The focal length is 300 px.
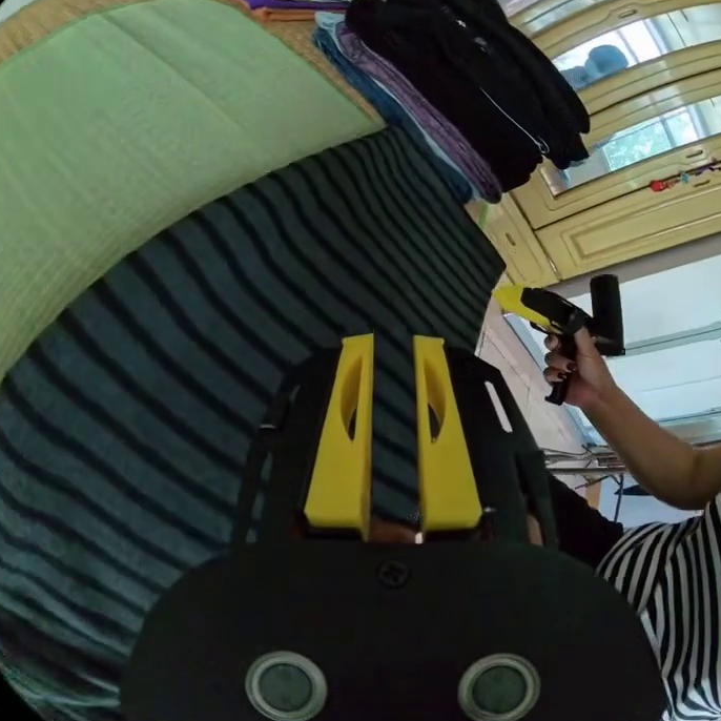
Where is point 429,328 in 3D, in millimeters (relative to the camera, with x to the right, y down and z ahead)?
(66, -31, 278)

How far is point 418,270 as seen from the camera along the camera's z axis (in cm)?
28.9

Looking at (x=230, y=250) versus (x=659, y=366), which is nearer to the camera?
(x=230, y=250)

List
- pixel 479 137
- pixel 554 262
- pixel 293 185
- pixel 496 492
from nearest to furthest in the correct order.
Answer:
1. pixel 496 492
2. pixel 293 185
3. pixel 479 137
4. pixel 554 262

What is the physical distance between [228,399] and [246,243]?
103 millimetres

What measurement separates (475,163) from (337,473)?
1.658ft

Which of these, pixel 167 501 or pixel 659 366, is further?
pixel 659 366

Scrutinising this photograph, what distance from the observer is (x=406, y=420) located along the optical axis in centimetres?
23.6

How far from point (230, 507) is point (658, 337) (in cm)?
198.4

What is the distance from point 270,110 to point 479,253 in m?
0.320

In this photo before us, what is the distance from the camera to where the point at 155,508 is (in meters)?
0.131

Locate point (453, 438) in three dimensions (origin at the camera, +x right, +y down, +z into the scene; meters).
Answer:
(0.026, 0.022, 0.078)

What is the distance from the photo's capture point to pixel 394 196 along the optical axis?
28.8 centimetres

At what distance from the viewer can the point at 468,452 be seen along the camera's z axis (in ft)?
0.244

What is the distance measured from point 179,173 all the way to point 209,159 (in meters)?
0.034

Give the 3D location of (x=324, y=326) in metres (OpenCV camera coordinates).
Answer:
(-0.027, -0.025, 0.219)

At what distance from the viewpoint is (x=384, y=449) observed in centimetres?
21.9

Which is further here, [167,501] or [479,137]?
[479,137]

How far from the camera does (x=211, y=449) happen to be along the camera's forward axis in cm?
15.8

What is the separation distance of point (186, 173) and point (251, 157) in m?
0.070

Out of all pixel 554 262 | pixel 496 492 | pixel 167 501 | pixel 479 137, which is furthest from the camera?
pixel 554 262

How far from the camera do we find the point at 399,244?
27.9 cm

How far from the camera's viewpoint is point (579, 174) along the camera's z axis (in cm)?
83.2
